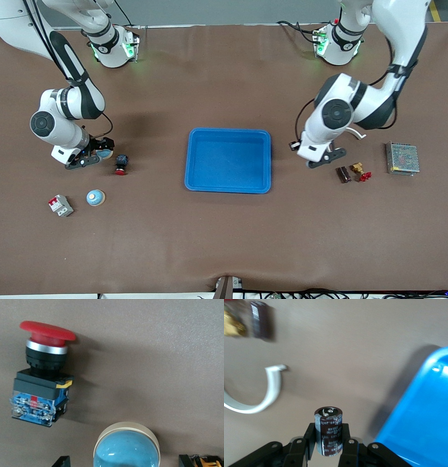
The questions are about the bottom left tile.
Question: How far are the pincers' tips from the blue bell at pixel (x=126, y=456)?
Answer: The straight-line distance between the gripper tips and the blue bell at pixel (x=126, y=456) is 0.017 metres.

